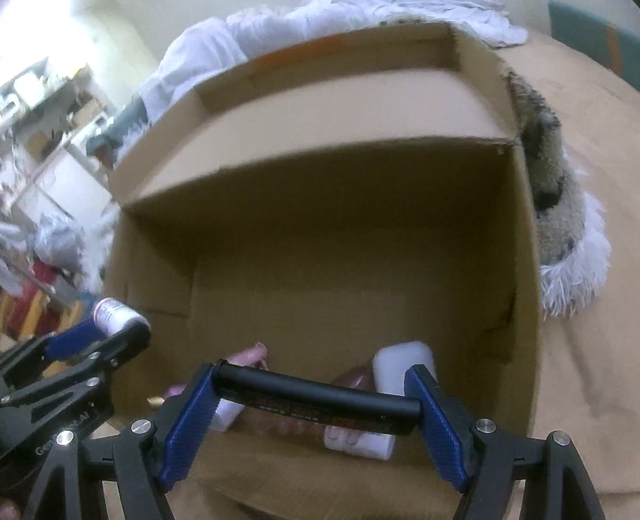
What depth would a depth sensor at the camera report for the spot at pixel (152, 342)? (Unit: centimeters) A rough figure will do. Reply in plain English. The depth at the spot at pixel (152, 342) is 23 centimetres.
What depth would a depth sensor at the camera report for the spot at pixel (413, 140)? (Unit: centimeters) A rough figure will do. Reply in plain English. The depth at the spot at pixel (413, 140) is 12 centimetres.
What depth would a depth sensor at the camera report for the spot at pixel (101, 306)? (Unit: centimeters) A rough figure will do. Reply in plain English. The depth at the spot at pixel (101, 306) is 16 centimetres.
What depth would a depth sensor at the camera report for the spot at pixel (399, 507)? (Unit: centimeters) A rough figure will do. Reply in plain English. The depth at the spot at pixel (399, 507) is 10 centimetres.
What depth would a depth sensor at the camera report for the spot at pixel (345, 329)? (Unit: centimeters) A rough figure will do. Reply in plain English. The depth at the spot at pixel (345, 329) is 21 centimetres.
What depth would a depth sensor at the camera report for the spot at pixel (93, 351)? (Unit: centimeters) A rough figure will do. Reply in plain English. The depth at the spot at pixel (93, 351) is 12 centimetres.
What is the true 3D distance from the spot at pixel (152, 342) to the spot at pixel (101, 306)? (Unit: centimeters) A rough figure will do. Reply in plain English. Measured point to point, the spot at pixel (152, 342) and the spot at pixel (101, 306) are 8 centimetres apart.
